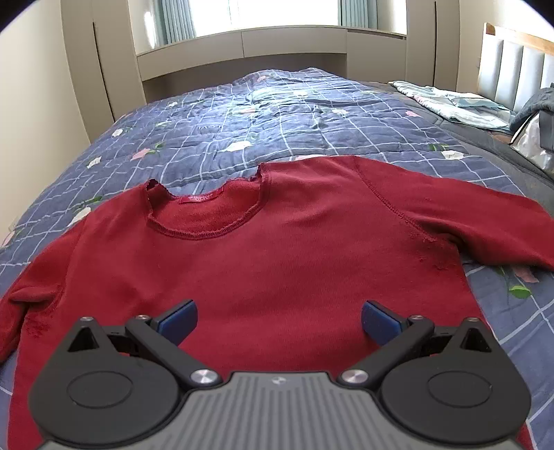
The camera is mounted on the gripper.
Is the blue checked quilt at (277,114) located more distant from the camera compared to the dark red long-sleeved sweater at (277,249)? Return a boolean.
True
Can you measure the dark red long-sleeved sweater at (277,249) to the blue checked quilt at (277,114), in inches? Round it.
16
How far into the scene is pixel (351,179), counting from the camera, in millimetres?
258
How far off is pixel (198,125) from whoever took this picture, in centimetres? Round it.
55
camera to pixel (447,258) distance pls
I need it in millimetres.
175
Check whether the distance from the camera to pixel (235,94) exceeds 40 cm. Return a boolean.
True
